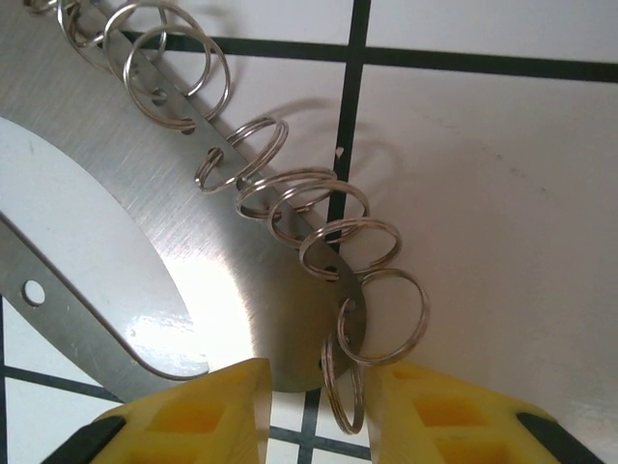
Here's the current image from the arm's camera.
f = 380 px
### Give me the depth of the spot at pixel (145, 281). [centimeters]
10.5

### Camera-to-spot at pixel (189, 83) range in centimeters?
9.4

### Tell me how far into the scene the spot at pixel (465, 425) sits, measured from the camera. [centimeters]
6.9

